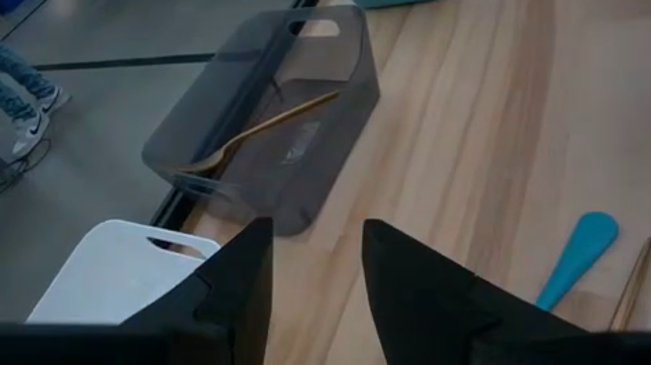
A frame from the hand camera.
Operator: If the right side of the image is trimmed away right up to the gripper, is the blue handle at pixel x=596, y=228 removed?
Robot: yes
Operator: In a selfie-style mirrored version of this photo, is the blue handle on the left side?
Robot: yes
